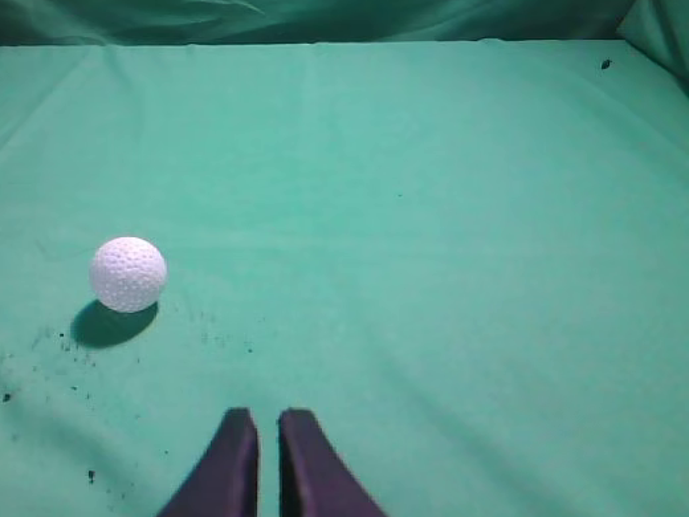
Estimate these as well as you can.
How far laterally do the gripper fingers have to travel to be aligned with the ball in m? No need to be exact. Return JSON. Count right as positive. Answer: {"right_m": -0.06}
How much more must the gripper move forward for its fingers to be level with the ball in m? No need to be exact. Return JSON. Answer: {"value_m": 0.19}
